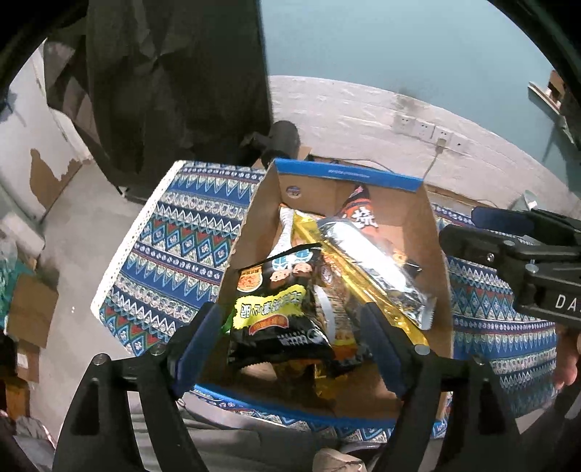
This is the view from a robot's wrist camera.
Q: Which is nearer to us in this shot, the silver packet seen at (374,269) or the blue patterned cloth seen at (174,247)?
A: silver packet
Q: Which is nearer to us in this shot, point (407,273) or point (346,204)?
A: point (407,273)
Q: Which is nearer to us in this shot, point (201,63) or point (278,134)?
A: point (201,63)
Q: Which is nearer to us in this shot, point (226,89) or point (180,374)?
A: point (180,374)
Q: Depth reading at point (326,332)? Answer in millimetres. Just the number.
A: 178
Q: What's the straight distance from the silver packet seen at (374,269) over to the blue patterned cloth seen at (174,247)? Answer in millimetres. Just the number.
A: 333
